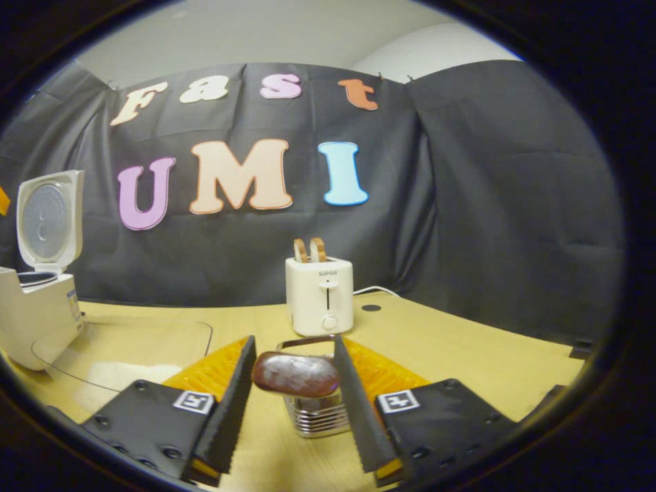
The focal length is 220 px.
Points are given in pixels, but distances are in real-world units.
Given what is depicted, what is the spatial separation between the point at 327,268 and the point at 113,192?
92.1cm

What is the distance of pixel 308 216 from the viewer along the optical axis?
76.8 centimetres

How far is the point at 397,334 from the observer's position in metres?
0.41

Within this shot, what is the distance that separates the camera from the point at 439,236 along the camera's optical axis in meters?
0.94

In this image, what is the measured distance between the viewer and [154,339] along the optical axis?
1.001 ft

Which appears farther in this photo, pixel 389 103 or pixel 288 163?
pixel 389 103

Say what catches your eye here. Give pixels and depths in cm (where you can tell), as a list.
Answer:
- white toaster (319, 295): 39.8 cm
- black cloth (475, 205): 77.2 cm
- light wooden tabletop (462, 348): 30.4 cm
- chopstick holder (317, 412)
- wooden spoon (288, 374): 10.0 cm

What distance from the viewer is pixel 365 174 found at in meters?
0.84

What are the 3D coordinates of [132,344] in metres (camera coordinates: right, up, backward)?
(-0.375, -0.223, -0.255)

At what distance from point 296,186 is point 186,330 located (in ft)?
2.08

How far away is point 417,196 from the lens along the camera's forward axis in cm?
89.5

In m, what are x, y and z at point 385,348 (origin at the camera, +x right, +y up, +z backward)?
(0.110, -0.209, -0.350)

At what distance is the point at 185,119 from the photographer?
2.066ft

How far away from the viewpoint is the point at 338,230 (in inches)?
30.71

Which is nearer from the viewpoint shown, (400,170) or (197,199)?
(197,199)

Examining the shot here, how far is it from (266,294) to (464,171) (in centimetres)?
102.0

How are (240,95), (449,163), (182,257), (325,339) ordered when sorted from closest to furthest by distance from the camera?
(325,339) < (182,257) < (240,95) < (449,163)

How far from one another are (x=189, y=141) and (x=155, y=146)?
164 millimetres
